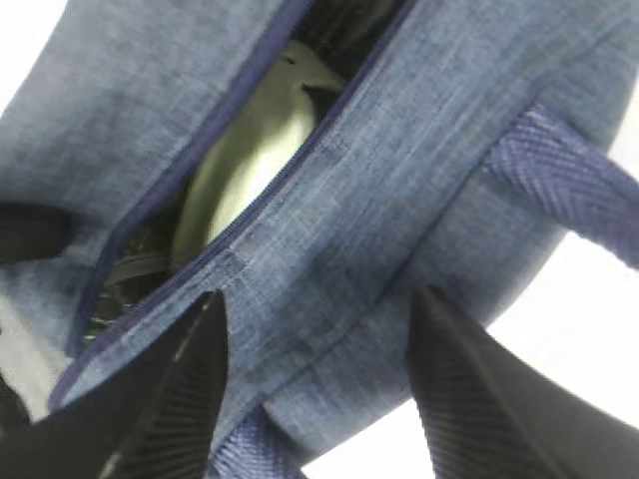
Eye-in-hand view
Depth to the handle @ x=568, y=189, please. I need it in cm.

The handle @ x=568, y=189 sits about 11 centimetres away.

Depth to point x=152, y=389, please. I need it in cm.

Point x=152, y=389 sits about 8 centimetres away.

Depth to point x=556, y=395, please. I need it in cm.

Point x=556, y=395 sits about 8 centimetres away.

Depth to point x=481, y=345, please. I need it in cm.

Point x=481, y=345 sits about 9 centimetres away.

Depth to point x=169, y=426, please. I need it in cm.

Point x=169, y=426 sits about 8 centimetres away.

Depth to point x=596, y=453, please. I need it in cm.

Point x=596, y=453 sits about 6 centimetres away.

